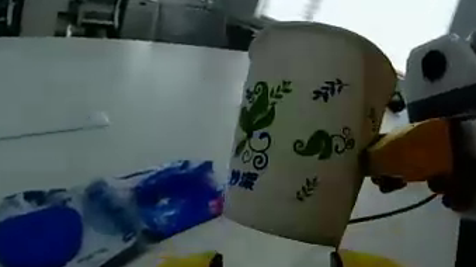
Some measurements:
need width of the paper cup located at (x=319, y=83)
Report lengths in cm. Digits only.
5.3
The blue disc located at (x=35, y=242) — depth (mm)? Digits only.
187
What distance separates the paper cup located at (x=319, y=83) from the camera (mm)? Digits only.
111
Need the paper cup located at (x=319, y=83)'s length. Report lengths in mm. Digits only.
83
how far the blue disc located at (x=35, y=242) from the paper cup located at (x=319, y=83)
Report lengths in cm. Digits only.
27.6
